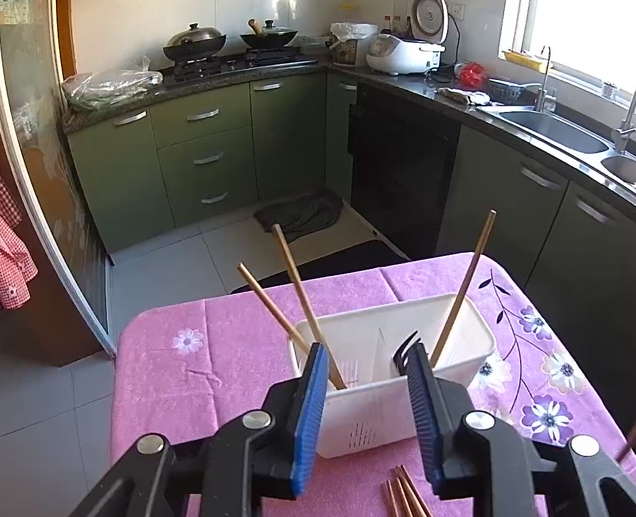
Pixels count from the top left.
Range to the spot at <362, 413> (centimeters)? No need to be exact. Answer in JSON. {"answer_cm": 24}
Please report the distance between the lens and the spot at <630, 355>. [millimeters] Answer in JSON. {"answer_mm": 635}
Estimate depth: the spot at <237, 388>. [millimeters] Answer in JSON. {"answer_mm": 378}
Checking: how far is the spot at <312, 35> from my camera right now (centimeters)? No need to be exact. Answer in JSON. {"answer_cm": 192}
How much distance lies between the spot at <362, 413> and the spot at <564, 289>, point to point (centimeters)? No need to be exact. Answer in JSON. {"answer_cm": 87}
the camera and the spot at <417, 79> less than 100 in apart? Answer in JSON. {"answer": true}
